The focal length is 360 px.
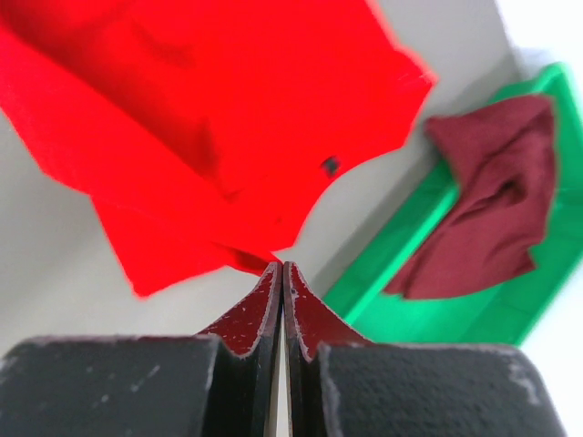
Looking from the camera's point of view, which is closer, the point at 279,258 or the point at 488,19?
the point at 279,258

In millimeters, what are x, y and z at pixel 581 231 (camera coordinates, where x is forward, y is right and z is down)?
(467, 384, 13)

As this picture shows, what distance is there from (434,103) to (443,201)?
0.391 ft

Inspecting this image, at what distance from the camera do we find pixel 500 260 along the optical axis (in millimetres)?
460

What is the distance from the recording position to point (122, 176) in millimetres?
256

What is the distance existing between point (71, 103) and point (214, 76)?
103 millimetres

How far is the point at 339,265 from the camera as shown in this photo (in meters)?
0.376

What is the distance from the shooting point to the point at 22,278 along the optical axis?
0.260m

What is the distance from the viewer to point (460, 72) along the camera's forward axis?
1.268 ft

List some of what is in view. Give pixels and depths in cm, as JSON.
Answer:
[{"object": "tray", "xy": [475, 317], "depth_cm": 48.7}]

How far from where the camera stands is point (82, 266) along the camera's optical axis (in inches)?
10.81

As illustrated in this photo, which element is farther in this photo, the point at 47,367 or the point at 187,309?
the point at 187,309

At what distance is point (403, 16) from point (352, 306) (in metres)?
0.280

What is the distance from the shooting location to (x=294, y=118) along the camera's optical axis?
0.312 m

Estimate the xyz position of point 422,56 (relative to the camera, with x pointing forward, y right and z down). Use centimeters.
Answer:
(36.1, 13.3, -16.8)

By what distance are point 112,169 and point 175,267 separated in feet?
0.310

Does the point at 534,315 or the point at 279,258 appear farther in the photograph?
the point at 534,315

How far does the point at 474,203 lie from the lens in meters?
0.327
